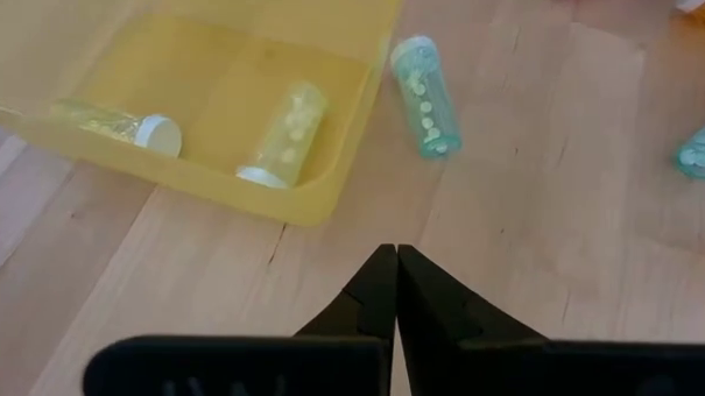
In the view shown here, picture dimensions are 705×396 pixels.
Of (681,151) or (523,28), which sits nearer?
(681,151)

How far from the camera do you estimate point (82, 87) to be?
23.1 centimetres

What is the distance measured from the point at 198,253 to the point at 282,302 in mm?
50

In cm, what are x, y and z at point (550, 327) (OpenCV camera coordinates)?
(9.5, 6.2, 17.6)

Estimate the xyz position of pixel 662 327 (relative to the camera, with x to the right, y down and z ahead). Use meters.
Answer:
(0.149, 0.062, 0.175)

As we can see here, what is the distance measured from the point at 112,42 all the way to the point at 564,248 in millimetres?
297

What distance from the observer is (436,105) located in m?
0.211

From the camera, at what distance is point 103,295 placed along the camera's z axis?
18.6 cm

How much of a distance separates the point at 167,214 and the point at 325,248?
86 mm

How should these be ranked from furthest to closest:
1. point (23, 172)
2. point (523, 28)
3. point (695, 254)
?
point (523, 28) → point (23, 172) → point (695, 254)

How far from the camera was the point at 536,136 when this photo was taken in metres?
0.215

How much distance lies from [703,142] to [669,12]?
0.109 metres

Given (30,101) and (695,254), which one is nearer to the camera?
(695,254)

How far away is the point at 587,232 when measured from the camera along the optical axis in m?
0.193

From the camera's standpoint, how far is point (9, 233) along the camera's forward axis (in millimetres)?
198

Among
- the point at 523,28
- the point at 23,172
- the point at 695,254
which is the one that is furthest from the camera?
the point at 523,28

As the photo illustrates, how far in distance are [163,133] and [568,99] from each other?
23.2cm

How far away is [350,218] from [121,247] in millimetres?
118

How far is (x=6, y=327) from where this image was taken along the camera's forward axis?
7.12 inches

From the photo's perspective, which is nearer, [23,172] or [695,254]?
[695,254]

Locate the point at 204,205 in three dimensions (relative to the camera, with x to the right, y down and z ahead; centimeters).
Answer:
(-7.9, 0.4, 20.2)

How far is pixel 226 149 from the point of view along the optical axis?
214mm

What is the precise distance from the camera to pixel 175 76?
23.3cm
